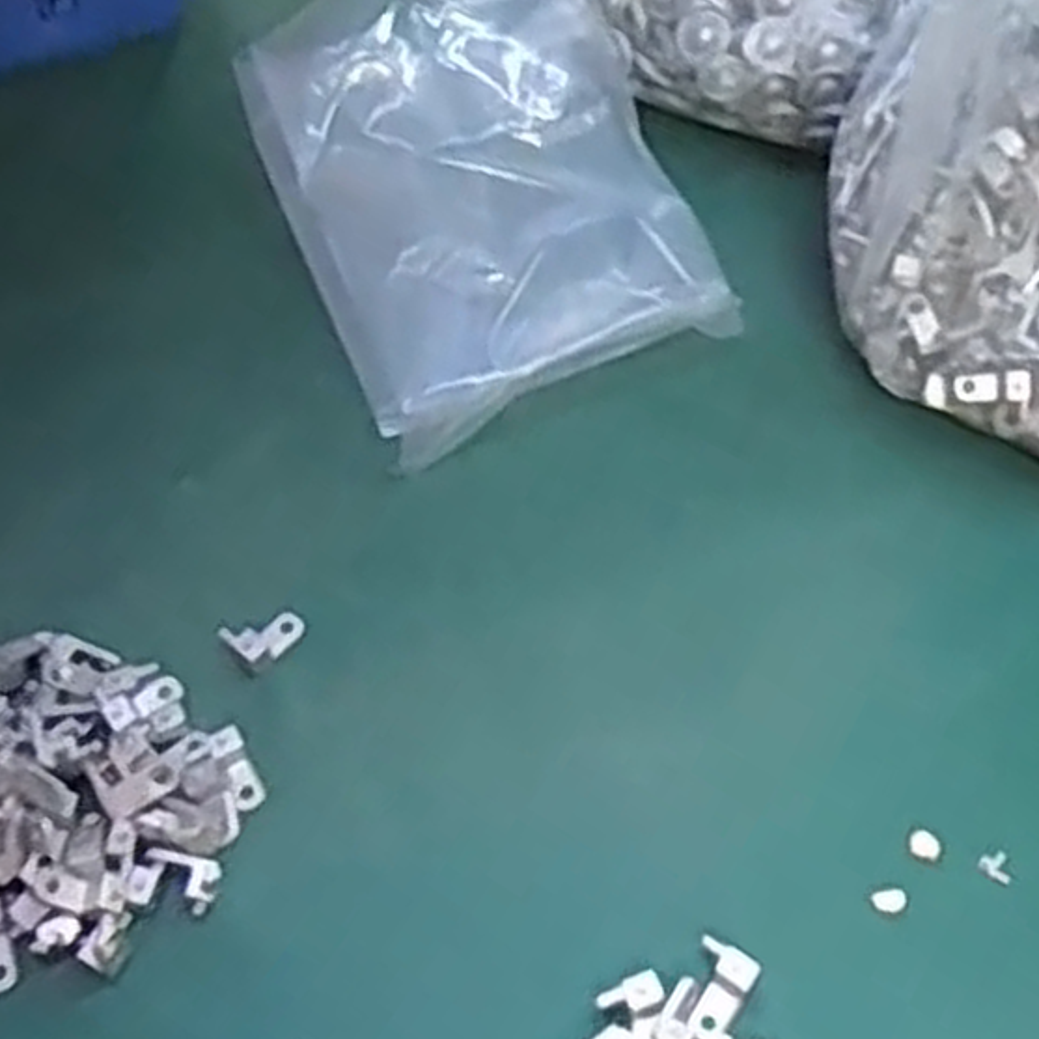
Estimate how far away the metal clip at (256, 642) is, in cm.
46.1
